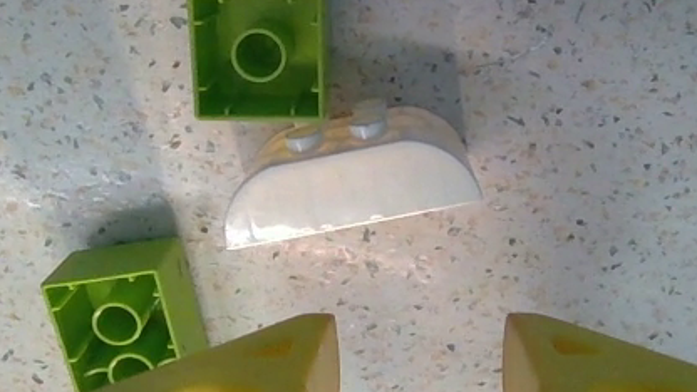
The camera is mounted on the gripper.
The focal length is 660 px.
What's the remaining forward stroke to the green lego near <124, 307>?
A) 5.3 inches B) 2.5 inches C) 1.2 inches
B) 2.5 inches
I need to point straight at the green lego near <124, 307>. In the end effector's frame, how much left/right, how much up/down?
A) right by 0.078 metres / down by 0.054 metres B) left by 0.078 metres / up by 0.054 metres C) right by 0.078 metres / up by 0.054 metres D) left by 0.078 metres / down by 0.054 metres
D) left by 0.078 metres / down by 0.054 metres
